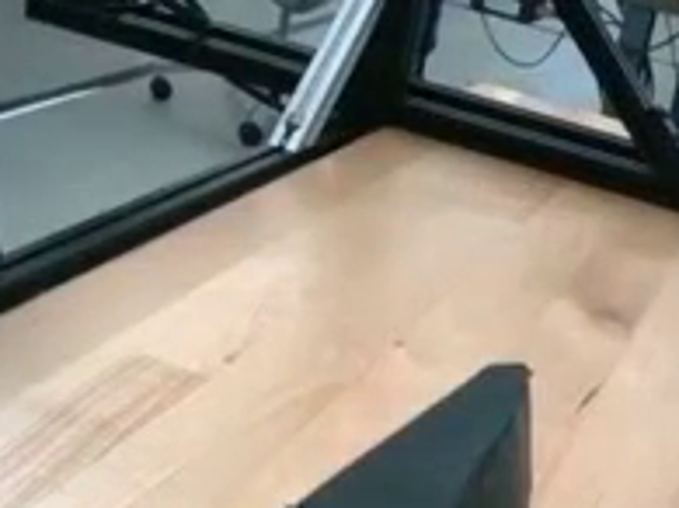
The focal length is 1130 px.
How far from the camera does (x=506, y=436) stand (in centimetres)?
8.9

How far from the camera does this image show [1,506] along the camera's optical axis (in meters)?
0.386

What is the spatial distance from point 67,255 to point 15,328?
0.066m

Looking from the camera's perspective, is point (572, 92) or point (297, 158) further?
point (572, 92)

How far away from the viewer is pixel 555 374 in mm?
507

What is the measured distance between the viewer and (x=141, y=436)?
16.92 inches

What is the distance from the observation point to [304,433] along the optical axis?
17.40 inches

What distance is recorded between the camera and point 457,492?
0.255ft

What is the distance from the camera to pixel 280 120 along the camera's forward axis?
0.756 m

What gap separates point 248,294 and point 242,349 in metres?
0.054

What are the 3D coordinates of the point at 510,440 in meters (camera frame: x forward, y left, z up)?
(0.090, -0.014, -0.015)

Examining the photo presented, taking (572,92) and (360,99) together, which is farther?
(572,92)

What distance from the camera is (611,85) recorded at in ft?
2.416

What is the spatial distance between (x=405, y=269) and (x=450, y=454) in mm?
510

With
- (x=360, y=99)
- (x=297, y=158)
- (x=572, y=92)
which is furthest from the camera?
(x=572, y=92)

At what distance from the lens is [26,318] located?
50.0cm

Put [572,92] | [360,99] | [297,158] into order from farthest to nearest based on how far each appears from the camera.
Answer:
[572,92]
[360,99]
[297,158]

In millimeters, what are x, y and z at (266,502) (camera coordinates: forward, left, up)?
(401, 22, -84)

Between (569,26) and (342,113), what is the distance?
0.169 meters

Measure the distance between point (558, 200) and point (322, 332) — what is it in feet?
0.859

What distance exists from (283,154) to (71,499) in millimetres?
359

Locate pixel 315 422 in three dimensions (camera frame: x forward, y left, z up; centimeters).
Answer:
(45.1, 0.7, -6.4)
